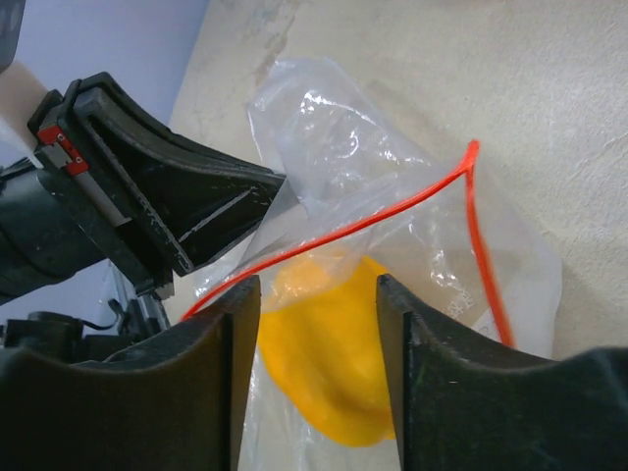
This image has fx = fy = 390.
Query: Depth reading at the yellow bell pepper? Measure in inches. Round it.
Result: The camera is 7 in from the yellow bell pepper.
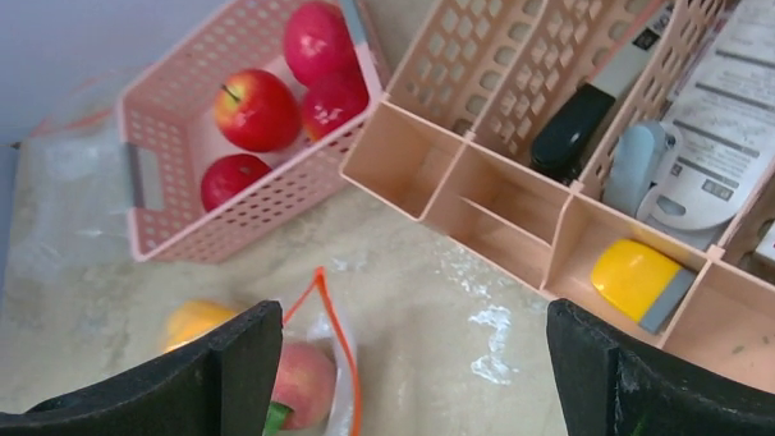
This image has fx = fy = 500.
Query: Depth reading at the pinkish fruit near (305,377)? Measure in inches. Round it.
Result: The camera is 15 in from the pinkish fruit near (305,377).
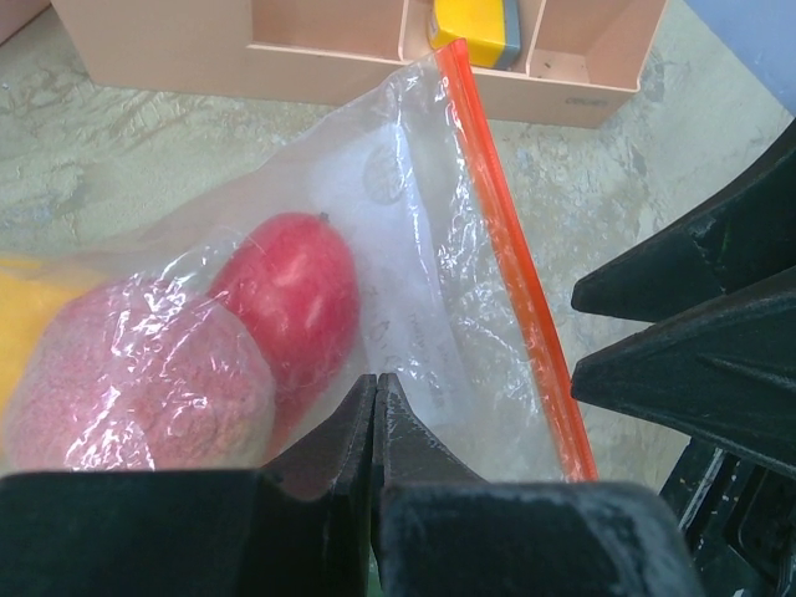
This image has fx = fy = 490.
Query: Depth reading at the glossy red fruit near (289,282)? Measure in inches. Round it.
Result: The camera is 7 in from the glossy red fruit near (289,282).
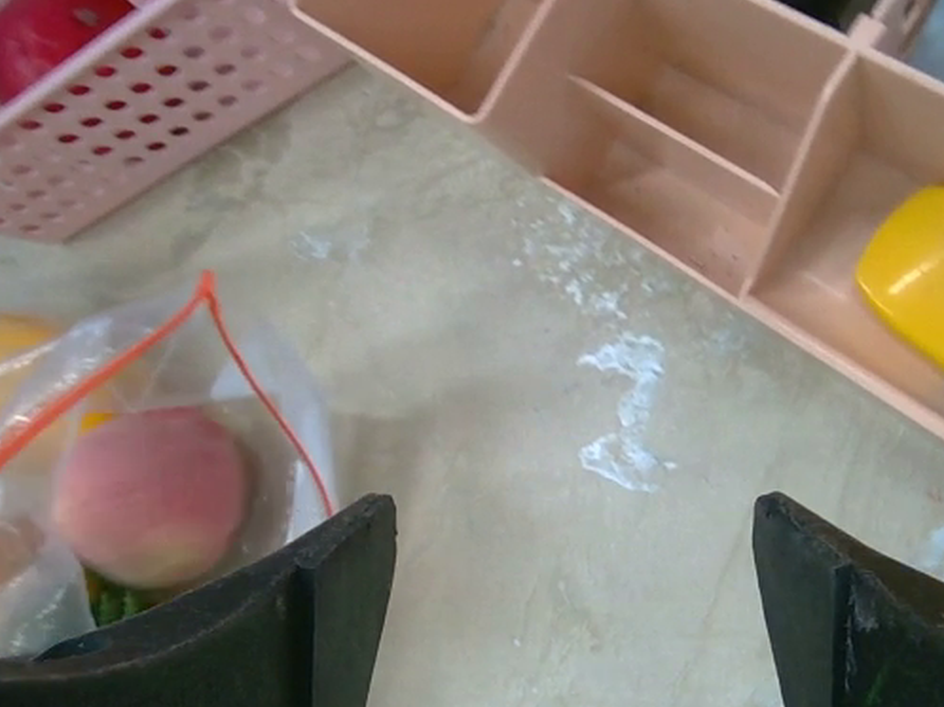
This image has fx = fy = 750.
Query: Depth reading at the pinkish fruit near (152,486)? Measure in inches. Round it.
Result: The camera is 11 in from the pinkish fruit near (152,486).
